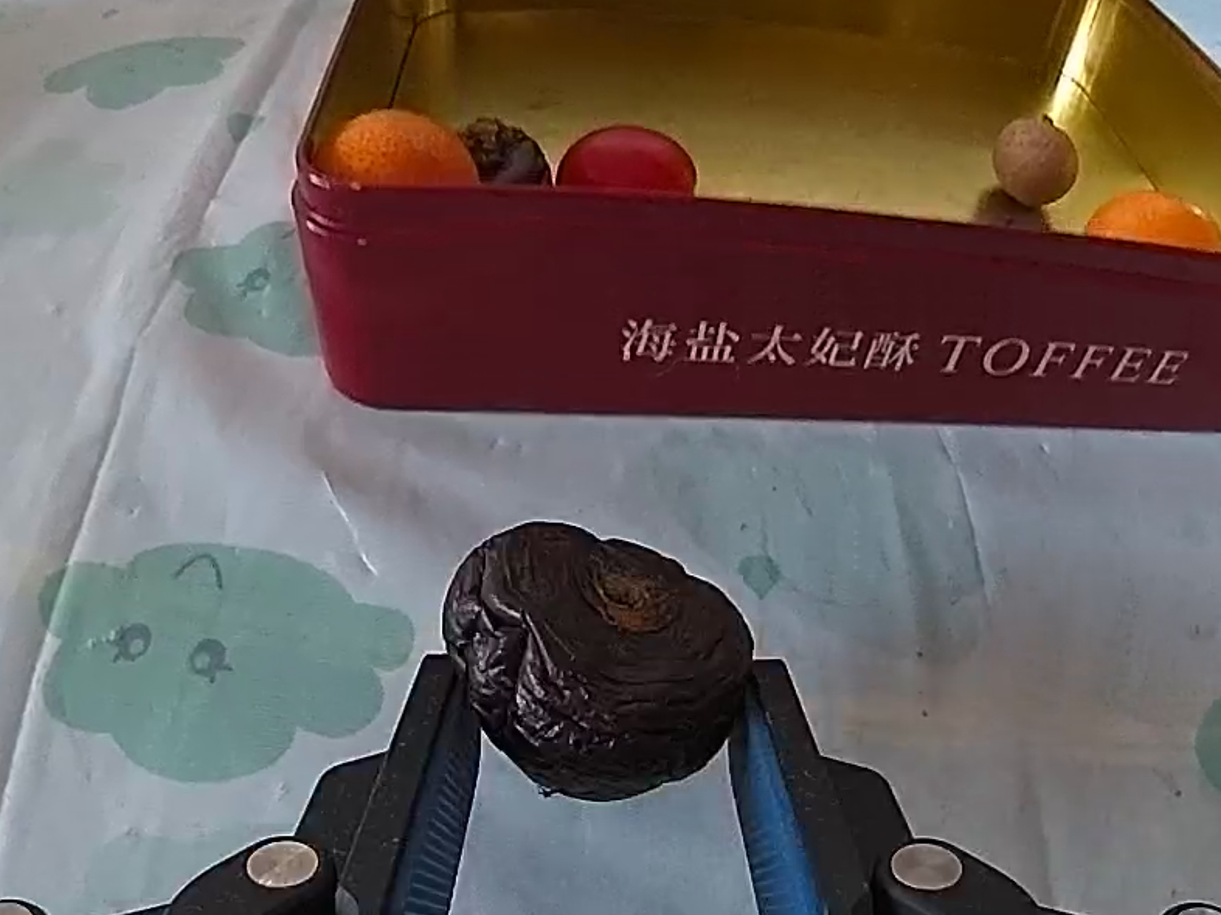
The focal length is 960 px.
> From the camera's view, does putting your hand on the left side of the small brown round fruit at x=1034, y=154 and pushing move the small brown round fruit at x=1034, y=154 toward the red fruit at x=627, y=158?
No.
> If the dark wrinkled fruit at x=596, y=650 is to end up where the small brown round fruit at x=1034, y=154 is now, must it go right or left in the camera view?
Right.
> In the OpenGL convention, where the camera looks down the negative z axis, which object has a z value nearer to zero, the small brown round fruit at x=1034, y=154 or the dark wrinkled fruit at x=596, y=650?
The dark wrinkled fruit.
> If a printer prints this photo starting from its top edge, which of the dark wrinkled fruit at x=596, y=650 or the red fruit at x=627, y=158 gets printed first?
The red fruit.
